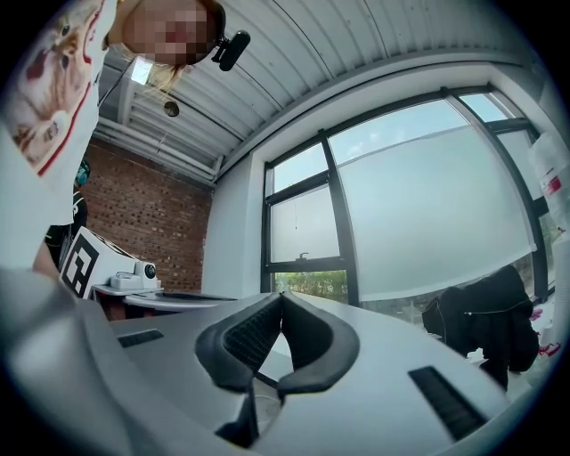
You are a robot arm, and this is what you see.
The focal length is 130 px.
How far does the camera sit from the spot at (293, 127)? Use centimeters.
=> Seen from the camera, the spot at (293, 127) lies at a depth of 150 cm.
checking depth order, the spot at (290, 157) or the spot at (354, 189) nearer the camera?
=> Of the spot at (290, 157) and the spot at (354, 189), the camera is closer to the spot at (354, 189).
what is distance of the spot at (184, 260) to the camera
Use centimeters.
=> Relative to the camera, the spot at (184, 260) sits at a depth of 173 cm.
